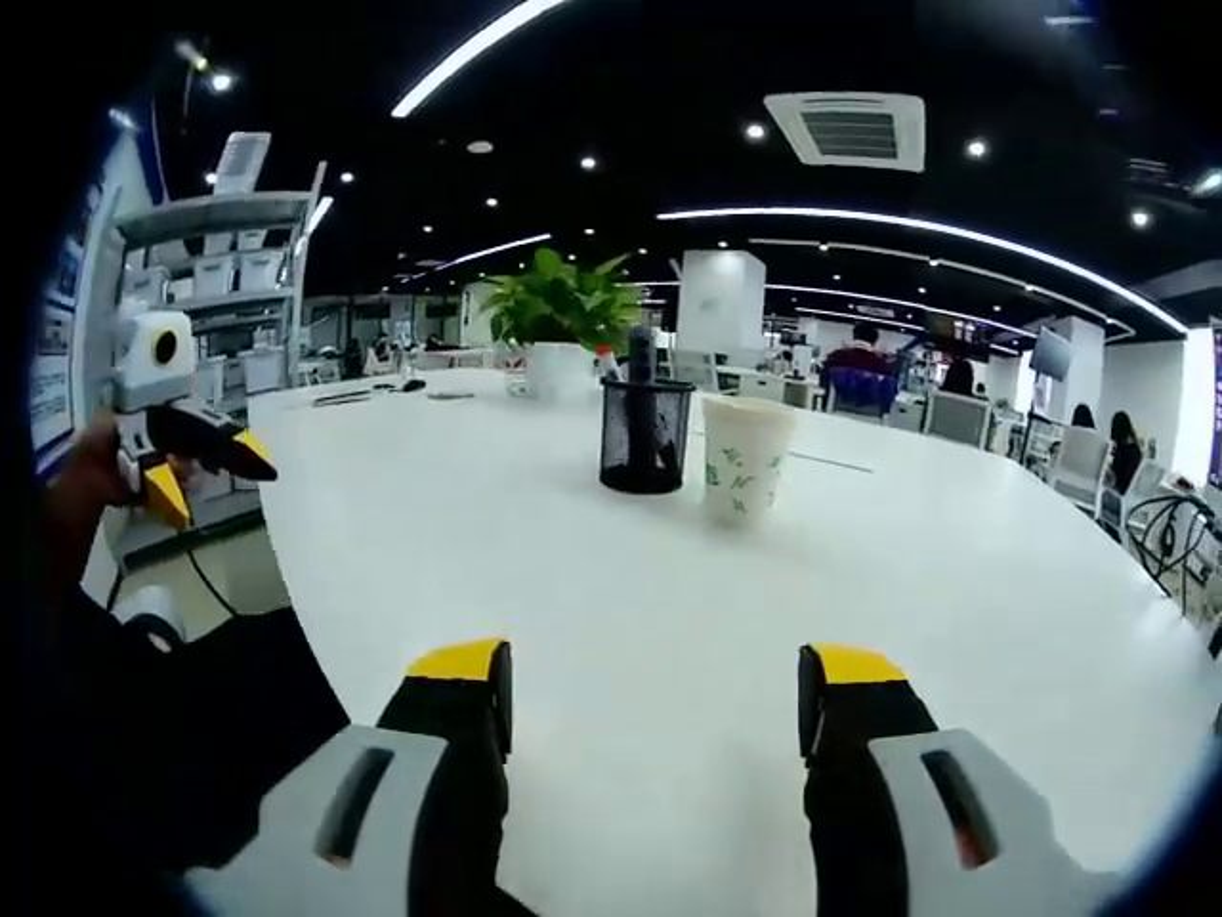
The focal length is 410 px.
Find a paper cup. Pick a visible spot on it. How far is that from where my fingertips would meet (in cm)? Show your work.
Where the fingertips would meet: pixel (677, 632), depth ~ 12.8 cm
Paper cup: pixel (749, 430), depth ~ 27.9 cm
Forward = object depth - fingertip depth = 27.9 - 12.8 = 15.1 cm
Right of the fingertips ~ 6.3 cm
Down from the fingertips ~ -8.1 cm
Total distance = sqrt(forward**2 + right**2 + down**2) = sqrt(15.1**2 + 6.3**2 + (-8.1)**2) = 18.3 cm
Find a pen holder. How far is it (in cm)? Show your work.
Pixel: (642, 415)
Edge pixels: (601, 435), (685, 439)
Apparent size = sqrt((685 - 601)**2 + (439 - 435)**2) = 84 px
Real size ~ 7.7 cm
Depth = focal length * real size / apparent size = 410 * 7.7 / 84 = 37.6 cm
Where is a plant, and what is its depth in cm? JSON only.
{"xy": [566, 304], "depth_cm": 75.8}
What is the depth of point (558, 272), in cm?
75.6
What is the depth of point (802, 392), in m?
3.21
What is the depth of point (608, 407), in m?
0.37
